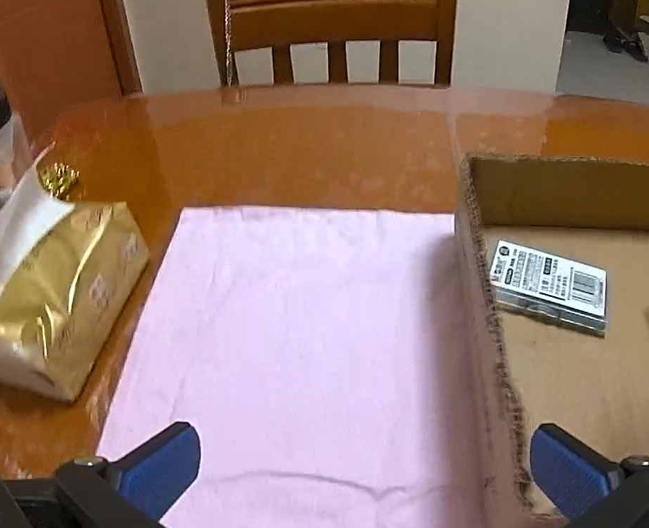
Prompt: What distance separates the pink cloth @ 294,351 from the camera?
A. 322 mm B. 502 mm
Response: A

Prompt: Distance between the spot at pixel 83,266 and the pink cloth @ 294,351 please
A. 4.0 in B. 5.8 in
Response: B

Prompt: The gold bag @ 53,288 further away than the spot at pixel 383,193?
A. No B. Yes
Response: A

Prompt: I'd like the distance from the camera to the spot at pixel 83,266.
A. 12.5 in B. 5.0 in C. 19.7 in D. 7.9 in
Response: A

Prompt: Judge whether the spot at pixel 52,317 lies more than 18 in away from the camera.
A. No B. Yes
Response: A

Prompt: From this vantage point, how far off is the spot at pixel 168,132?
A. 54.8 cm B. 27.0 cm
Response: A

